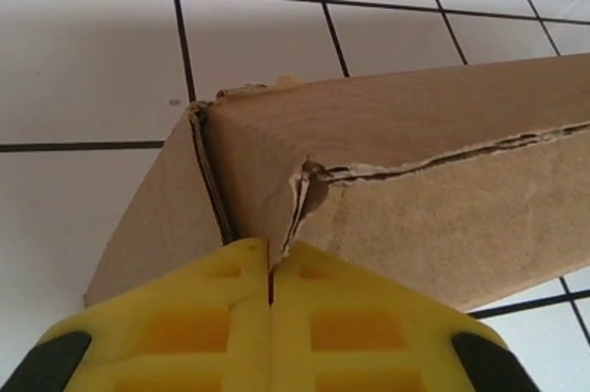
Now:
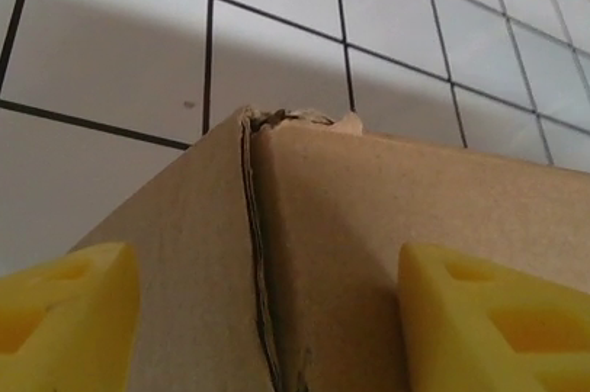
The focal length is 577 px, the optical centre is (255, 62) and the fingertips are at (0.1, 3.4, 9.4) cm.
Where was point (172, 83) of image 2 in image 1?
[153, 85]
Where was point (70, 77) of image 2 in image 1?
[52, 106]
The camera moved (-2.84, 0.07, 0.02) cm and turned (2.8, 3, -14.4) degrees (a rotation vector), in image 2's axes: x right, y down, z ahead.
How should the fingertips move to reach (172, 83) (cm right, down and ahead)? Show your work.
In image 1: (153, 85)
Lens distortion: small
Corrected for the turn = (153, 85) rotated by (-2.8, -3, 14.4) degrees = (115, 83)
Shift in x = 115 - 172 = -57 px
Pixels from centre = 115 - 255 = -140 px
Depth = (focal length * move right - pixels from centre * move ahead) / shift = (577 * (-2.84) - (-140) * 0.02) / (-57) = (-1638.68 - (-2.8)) / (-57) = -1635.88 / (-57) = 28.7 cm
Right of the camera = (x - centre x) * depth / focal length = (172 - 255) * 28.7 / 577 = -4.1 cm
Down from the camera = (y - centre y) * depth / focal length = (83 - 62) * 28.7 / 577 = 1.0 cm
From the fingertips = (right, down, depth) - fingertips = (-4.1, 1.0, 28.7) - (0.1, 3.4, 9.4) = (-4.2, -2.4, 19.3) cm
Between the fingers? no
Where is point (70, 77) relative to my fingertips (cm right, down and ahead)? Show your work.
In image 1: (52, 106)
Lens distortion: small
Corrected for the turn = (52, 106) rotated by (-2.8, -3, 14.4) degrees = (9, 78)
Shift in x = 9 - 70 = -61 px
Pixels from centre = 9 - 255 = -246 px
Depth = (focal length * move right - pixels from centre * move ahead) / shift = (577 * (-2.84) - (-246) * 0.02) / (-61) = (-1638.68 - (-4.92)) / (-61) = -1633.76 / (-61) = 26.8 cm
Right of the camera = (x - centre x) * depth / focal length = (70 - 255) * 26.8 / 577 = -8.6 cm
Down from the camera = (y - centre y) * depth / focal length = (77 - 62) * 26.8 / 577 = 0.7 cm
From the fingertips = (right, down, depth) - fingertips = (-8.6, 0.7, 26.8) - (0.1, 3.4, 9.4) = (-8.7, -2.7, 17.4) cm
Between the fingers? no
